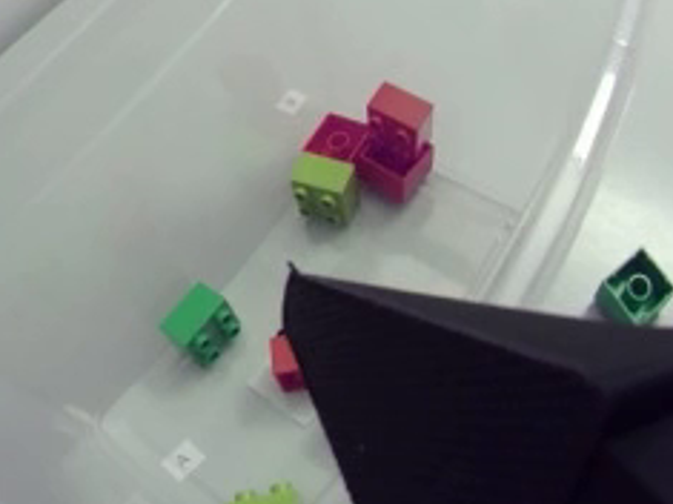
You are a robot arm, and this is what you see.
In this photo, of the surface at <451, 141> and the surface at <207, 75>, the one closer to the camera is the surface at <207, 75>.
As far as I can tell, the surface at <345, 402> is 3.8 inches from the camera.
Between the surface at <451, 15> and the surface at <568, 15>, the more distant from the lens is the surface at <451, 15>.
